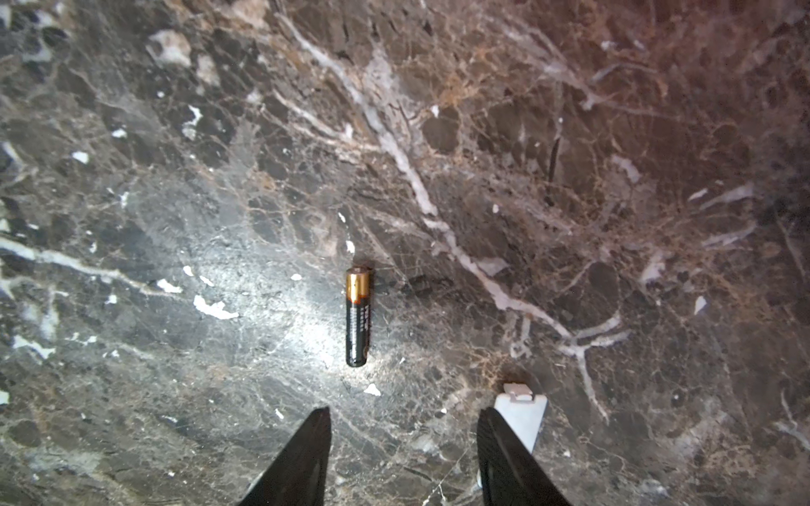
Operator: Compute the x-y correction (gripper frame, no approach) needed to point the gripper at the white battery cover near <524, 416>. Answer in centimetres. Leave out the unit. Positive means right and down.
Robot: [+6.2, +3.9]
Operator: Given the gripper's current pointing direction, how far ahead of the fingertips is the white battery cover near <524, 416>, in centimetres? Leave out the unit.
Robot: 3.1
